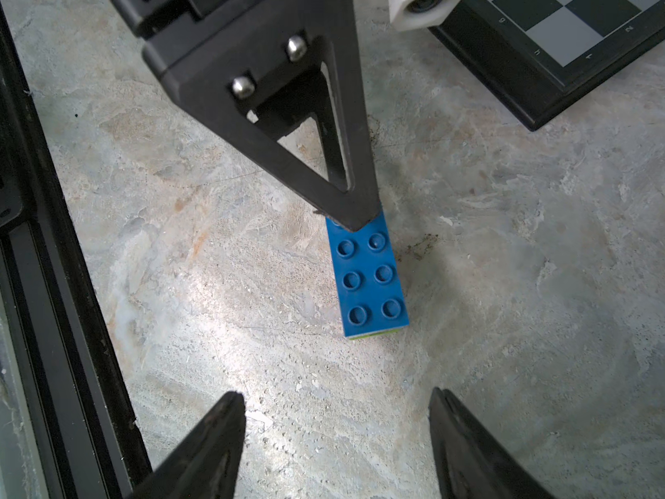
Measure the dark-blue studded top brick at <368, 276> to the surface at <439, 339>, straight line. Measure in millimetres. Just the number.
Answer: 92
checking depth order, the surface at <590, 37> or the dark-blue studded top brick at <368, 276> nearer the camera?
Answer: dark-blue studded top brick at <368, 276>
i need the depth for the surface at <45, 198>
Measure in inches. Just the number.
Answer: 10.7
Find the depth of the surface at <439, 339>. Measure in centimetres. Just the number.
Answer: 20.7
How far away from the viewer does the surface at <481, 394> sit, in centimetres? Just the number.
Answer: 19.7
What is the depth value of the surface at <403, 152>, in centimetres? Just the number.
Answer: 24.3
